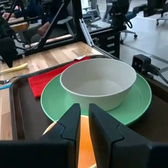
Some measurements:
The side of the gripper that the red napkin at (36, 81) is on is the left.
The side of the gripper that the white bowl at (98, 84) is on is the right.
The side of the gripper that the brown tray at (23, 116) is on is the left.
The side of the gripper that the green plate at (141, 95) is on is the right.
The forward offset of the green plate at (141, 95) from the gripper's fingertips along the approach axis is 22cm.
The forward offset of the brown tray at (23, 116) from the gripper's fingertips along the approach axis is 23cm.
